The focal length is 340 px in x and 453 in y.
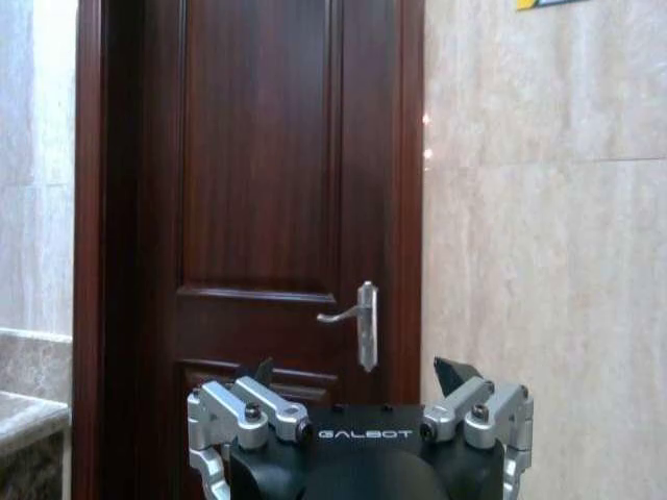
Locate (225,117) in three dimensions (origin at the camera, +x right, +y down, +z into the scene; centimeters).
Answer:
(-27.3, -25.3, 84.3)

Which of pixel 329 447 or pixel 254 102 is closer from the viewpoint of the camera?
pixel 329 447

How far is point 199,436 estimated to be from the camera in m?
0.146

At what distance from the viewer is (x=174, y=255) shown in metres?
0.870

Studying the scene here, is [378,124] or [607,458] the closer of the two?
[607,458]

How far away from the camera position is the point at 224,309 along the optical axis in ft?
2.743

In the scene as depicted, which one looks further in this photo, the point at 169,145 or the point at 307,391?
the point at 169,145

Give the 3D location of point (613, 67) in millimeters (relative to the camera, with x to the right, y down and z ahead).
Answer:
(463, -231, 559)

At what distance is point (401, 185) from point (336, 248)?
208mm

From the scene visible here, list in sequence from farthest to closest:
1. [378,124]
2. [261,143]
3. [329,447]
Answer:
1. [261,143]
2. [378,124]
3. [329,447]

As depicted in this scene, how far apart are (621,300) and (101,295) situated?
105.8cm

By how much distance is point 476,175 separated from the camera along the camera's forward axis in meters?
0.608

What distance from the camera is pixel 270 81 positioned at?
2.674ft

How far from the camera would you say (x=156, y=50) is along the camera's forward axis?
895 mm

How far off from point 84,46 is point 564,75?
1027 mm

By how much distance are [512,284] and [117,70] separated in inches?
37.87

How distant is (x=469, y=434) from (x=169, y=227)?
0.897 meters

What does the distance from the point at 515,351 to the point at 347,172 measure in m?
0.429

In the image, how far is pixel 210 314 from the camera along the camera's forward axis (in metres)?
0.846

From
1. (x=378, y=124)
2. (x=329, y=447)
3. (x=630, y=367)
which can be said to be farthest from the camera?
(x=378, y=124)

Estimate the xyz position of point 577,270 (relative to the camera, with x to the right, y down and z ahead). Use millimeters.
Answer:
(409, 23, 565)

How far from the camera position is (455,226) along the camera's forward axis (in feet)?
2.019

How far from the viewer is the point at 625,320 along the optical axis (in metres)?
0.547
